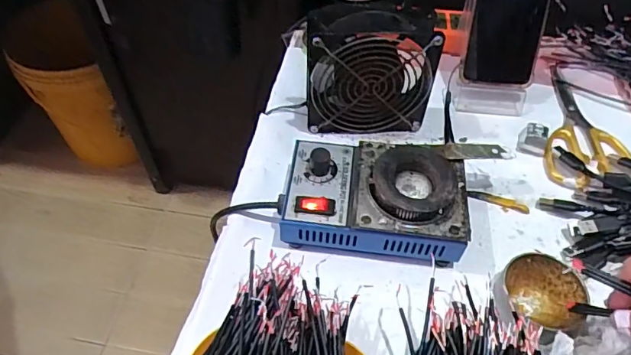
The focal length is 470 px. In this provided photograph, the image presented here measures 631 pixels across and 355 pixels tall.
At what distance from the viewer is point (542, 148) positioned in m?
0.472

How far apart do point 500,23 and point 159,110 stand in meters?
0.627

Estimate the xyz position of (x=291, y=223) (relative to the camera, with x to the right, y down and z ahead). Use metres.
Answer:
(-0.020, 0.037, 0.385)

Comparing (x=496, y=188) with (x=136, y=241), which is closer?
(x=496, y=188)

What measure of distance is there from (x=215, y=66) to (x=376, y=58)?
387 millimetres

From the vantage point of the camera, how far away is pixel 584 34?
57.0cm

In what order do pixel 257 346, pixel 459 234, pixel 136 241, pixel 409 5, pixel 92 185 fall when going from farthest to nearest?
pixel 92 185, pixel 136 241, pixel 409 5, pixel 459 234, pixel 257 346

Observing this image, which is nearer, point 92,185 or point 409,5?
point 409,5

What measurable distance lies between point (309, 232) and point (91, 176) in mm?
914

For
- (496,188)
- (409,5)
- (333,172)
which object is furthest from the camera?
(409,5)

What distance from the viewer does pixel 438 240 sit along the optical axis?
0.374 meters

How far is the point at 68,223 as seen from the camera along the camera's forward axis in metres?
1.012

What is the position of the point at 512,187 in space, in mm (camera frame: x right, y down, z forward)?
(190, 9, 456)

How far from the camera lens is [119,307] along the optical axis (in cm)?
91.4

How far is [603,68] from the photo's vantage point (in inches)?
21.88

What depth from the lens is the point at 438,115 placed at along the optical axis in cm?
51.2

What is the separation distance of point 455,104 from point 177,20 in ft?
1.518

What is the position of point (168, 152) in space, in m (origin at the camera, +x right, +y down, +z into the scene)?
(-0.301, -0.051, 0.972)

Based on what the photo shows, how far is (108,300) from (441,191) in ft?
2.517

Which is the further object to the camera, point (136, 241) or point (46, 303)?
point (136, 241)

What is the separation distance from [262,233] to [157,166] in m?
0.652

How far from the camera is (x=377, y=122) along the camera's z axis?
0.483 m

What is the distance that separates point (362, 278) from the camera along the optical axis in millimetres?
388
